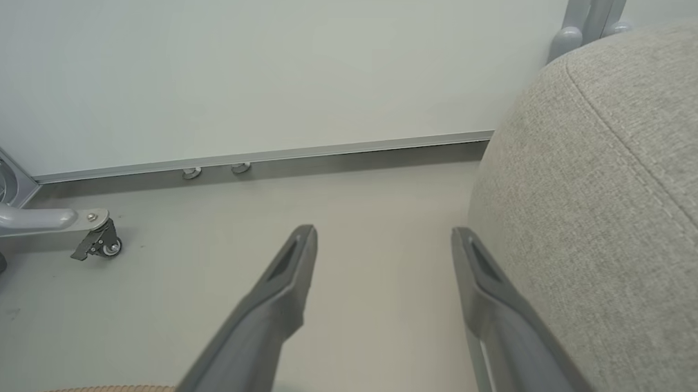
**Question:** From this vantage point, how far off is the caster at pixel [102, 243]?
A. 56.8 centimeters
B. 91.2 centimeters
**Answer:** A

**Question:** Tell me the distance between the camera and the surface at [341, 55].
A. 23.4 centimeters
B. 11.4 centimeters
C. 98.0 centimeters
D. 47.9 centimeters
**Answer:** D

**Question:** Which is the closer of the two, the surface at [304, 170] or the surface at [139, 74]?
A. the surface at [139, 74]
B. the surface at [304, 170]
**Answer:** A

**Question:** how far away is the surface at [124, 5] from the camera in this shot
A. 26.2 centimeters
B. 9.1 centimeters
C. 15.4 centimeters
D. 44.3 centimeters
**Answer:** D

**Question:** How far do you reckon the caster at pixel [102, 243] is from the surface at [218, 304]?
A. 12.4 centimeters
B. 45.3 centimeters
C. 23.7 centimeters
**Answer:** C

